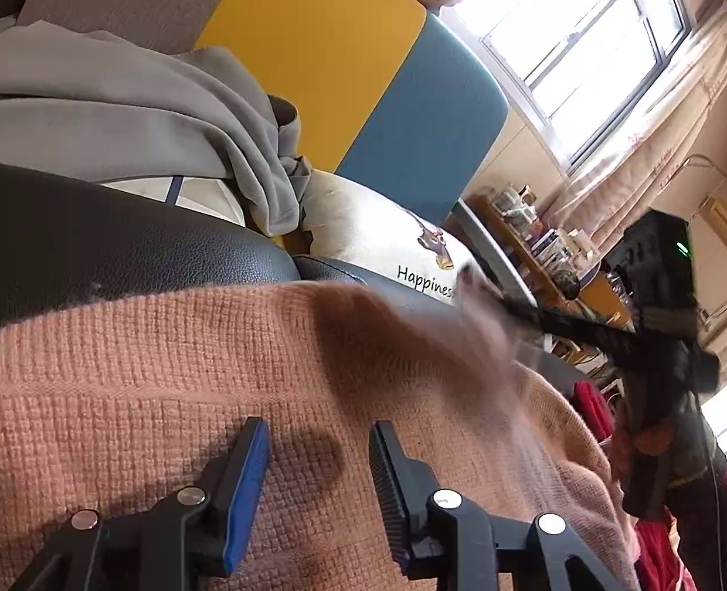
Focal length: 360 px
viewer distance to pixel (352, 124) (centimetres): 68.5
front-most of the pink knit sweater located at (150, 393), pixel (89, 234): pink knit sweater located at (150, 393)
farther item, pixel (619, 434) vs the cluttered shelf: cluttered shelf
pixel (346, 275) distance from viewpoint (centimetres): 25.9
